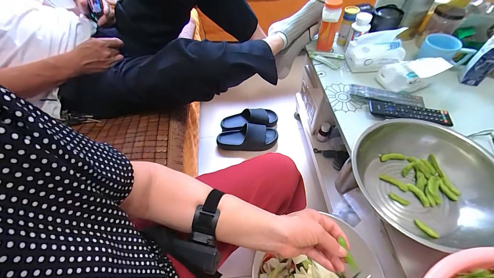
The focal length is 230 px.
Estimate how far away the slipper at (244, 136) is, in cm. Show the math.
Opposite edges: (217, 136), (278, 136)
True size across the view ~ 28.7 cm
Size in the image = 278 - 217 = 61 px
Depth = focal length * true size / size in the image = 230 * 28.7 / 61 = 108.2 cm
